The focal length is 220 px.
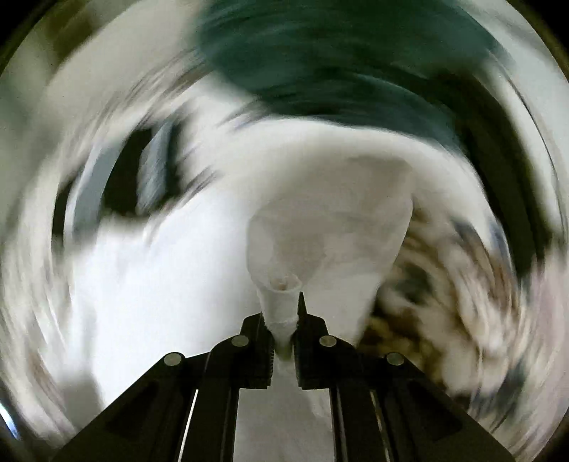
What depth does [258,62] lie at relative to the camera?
209mm

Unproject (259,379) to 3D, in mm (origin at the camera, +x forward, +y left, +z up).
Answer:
(67, 8, -50)

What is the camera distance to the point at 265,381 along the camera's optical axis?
6.7cm

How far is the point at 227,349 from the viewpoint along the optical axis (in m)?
0.074

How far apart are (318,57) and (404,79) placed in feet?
0.339

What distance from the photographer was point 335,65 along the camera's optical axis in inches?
7.30

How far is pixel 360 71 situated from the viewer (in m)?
0.181

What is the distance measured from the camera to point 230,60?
0.728 feet

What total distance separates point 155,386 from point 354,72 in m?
0.301

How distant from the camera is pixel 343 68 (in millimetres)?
185

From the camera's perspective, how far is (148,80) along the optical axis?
0.857 ft

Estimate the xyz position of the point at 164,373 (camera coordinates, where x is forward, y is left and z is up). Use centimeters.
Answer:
(5.7, 4.0, -4.5)

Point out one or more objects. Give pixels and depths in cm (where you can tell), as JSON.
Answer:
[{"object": "dark teal mass", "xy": [338, 64], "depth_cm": 18.4}, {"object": "white garment", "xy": [331, 227]}]
